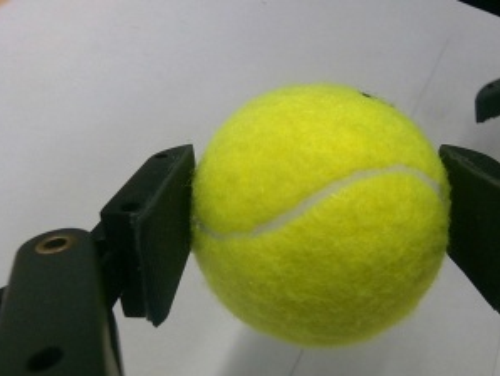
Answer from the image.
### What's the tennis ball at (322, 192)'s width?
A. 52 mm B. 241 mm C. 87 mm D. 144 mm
A.

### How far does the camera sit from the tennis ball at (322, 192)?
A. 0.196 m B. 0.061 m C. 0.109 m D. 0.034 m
B.

